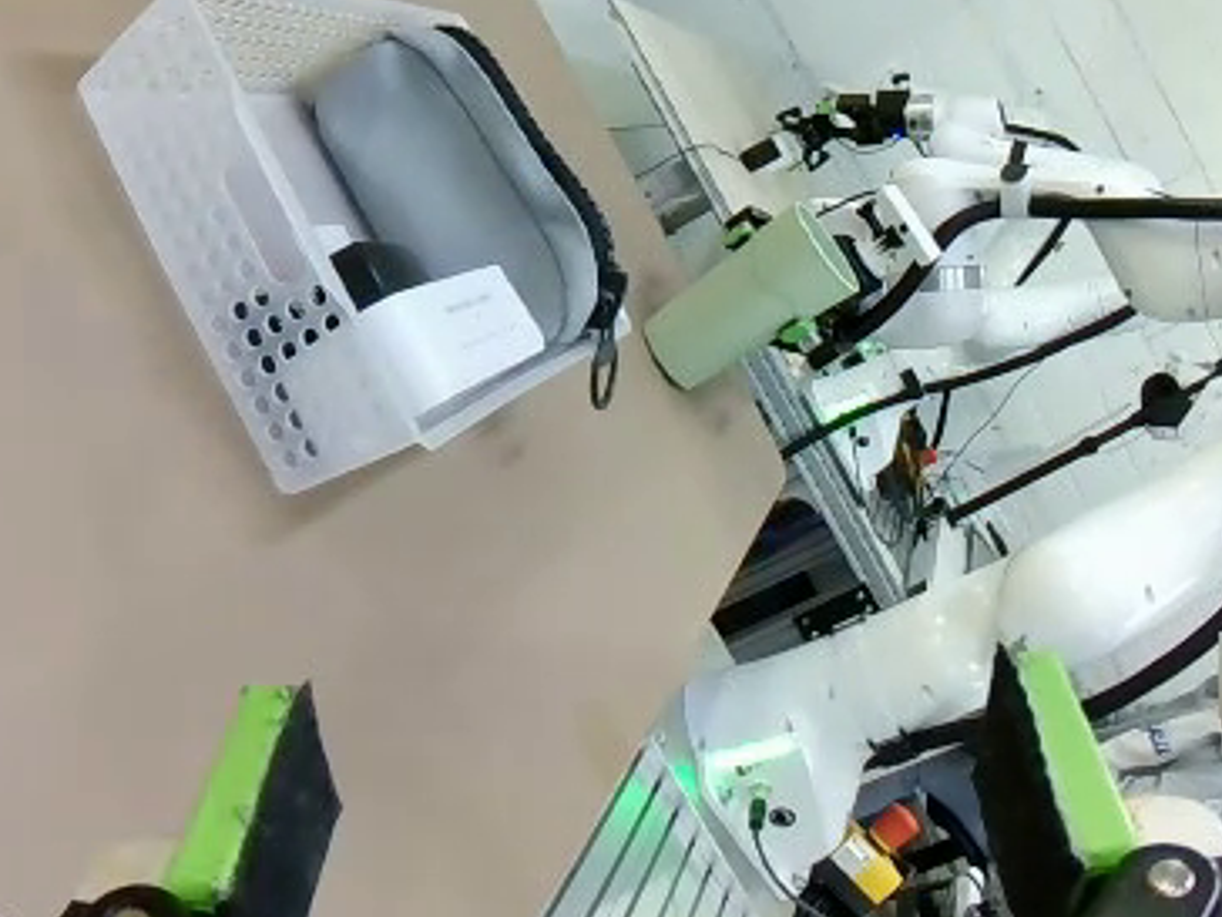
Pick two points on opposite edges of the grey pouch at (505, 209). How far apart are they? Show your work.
Physical size ≈ 9.0 cm
Edge pixels: (424, 266), (567, 166)
Size in the image = √((567 − 424)² + (266 − 166)²) = 174 px
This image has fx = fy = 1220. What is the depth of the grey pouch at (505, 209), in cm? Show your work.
Distance = focal length × physical size ÷ size in the image = 1220 × 9.0 ÷ 174 = 63.1 cm
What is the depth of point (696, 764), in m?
0.961
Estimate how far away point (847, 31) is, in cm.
340.5
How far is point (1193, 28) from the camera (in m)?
3.014
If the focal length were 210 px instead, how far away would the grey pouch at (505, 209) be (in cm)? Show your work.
Distance = focal length × physical size ÷ size in the image = 210 × 9.0 ÷ 174 = 10.9 cm
